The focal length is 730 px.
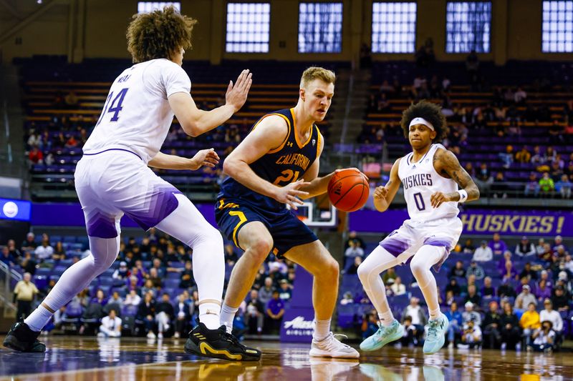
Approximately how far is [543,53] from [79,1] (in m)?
16.6

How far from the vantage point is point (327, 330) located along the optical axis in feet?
17.6

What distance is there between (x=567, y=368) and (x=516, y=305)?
27.4 feet

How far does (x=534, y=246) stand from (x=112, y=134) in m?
13.8

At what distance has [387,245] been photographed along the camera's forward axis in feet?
20.8

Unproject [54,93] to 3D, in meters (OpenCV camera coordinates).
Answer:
(-7.91, -3.30, 25.00)

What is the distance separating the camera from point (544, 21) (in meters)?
25.3

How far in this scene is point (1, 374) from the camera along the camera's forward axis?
341cm

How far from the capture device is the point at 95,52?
2680 cm

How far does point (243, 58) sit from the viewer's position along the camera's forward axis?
2655cm

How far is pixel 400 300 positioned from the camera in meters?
13.6

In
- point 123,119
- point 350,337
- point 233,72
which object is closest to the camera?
point 123,119

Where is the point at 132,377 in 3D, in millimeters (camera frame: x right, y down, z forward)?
(-719, 878, 3428)

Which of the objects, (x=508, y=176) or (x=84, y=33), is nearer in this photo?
(x=508, y=176)

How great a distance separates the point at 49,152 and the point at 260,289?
28.5 feet

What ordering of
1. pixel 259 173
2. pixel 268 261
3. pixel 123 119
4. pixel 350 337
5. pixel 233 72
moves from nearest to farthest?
pixel 123 119, pixel 259 173, pixel 350 337, pixel 268 261, pixel 233 72

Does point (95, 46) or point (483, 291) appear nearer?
point (483, 291)

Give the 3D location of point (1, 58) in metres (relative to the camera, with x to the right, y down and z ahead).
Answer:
(-9.67, -4.48, 24.89)

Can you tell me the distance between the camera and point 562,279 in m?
14.3

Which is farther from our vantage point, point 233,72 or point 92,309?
point 233,72

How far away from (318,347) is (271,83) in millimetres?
20337

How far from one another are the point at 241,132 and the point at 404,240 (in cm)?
1574

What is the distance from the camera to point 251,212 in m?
5.07
